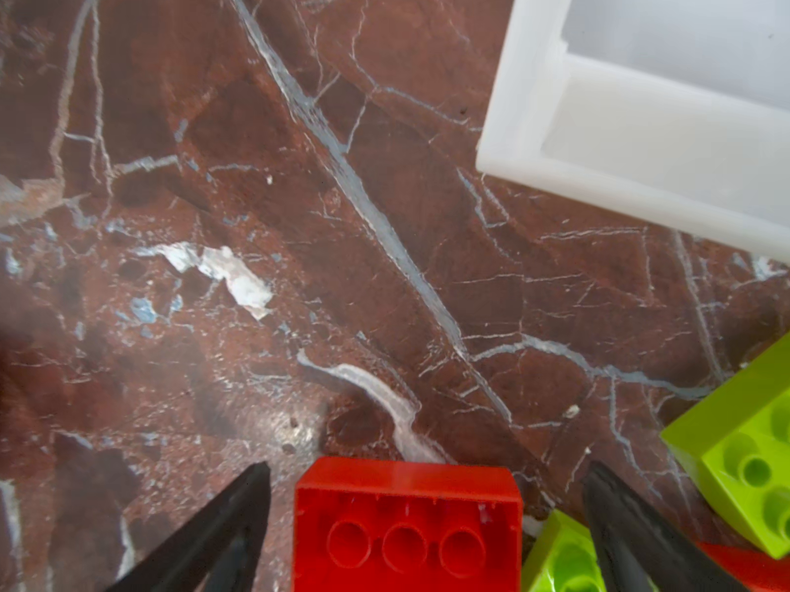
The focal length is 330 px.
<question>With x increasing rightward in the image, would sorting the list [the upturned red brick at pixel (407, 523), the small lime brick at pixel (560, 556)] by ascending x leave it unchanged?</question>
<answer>yes</answer>
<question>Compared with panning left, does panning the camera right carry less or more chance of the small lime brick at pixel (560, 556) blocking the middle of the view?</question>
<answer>more</answer>
